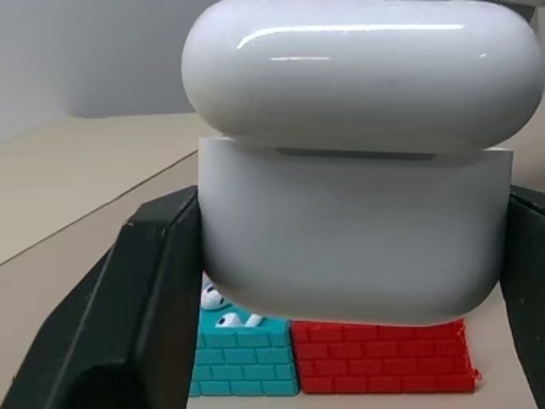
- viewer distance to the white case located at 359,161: 85 mm
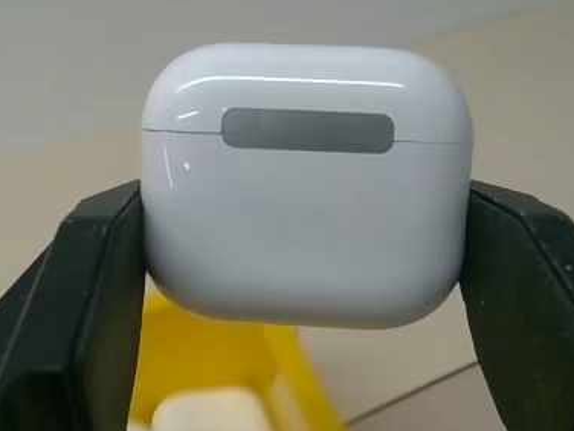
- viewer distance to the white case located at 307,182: 87 mm
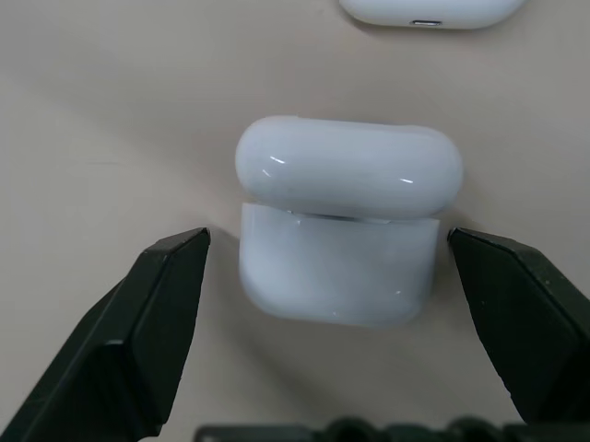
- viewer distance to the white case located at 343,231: 87 mm
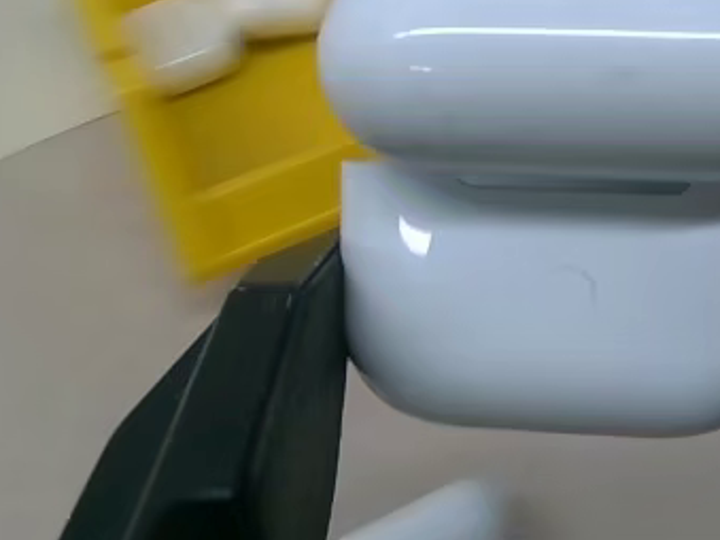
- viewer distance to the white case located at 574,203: 82 mm
